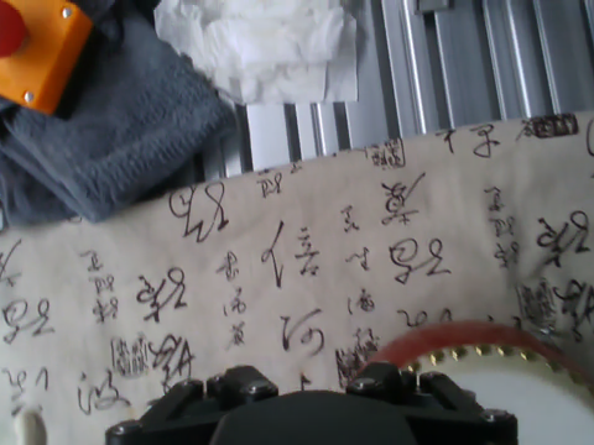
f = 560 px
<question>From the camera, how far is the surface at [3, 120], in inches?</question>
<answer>17.8</answer>
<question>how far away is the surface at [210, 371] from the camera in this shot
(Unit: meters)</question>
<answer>0.418</answer>
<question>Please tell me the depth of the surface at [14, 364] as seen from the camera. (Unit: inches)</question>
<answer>17.3</answer>
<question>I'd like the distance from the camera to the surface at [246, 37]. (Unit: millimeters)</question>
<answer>423</answer>
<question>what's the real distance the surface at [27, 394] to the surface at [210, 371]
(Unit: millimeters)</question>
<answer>141</answer>
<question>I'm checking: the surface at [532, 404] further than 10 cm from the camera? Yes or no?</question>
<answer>yes</answer>
